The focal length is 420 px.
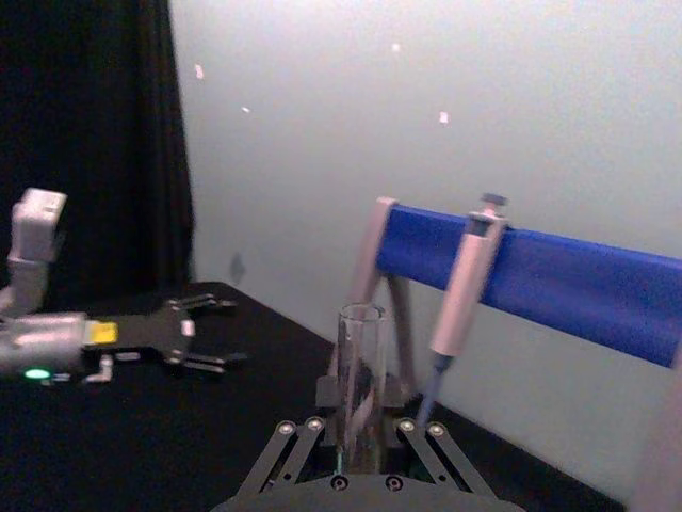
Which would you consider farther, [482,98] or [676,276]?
[482,98]

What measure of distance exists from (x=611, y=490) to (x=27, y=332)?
571 mm

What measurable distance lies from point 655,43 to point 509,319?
0.930 feet

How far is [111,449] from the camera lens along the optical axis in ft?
1.43

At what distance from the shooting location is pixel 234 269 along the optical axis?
0.91 m

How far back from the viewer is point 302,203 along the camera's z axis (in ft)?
2.32

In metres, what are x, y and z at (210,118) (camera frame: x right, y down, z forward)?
(-0.270, -0.289, 0.880)

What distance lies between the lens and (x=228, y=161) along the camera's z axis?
0.86m

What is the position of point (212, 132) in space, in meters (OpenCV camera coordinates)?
(-0.266, -0.260, 0.882)

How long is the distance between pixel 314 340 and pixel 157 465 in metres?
0.33

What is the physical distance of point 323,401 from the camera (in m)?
0.14

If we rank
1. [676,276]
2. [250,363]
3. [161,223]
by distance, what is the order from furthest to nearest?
[161,223] → [250,363] → [676,276]

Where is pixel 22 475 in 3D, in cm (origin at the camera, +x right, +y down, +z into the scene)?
(-30.3, 21.0, 40.0)

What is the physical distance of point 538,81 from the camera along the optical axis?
406 mm

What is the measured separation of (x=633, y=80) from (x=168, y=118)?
0.88m

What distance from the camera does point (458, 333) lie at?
0.34 metres

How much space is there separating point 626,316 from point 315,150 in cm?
49.0

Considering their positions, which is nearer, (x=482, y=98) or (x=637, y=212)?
(x=637, y=212)

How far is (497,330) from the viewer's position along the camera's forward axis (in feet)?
1.58

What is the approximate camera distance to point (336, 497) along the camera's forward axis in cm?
9.6

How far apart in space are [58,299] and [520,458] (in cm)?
92.9

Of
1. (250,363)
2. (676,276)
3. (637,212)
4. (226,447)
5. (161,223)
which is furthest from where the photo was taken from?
(161,223)

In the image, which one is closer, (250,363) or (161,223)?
(250,363)
